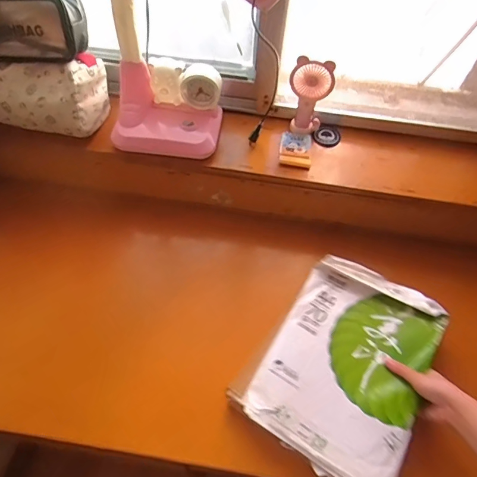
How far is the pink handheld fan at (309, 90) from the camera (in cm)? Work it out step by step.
Edges: (316, 60), (301, 134)
Actual size: about 14.8 cm
Size in the image = sqrt((316 - 301)^2 + (134 - 60)^2) = 76 px
Focal length: about 400 px
Distance from the camera = focal length * actual size / size in the image = 400 * 14.8 / 76 = 77.9 cm
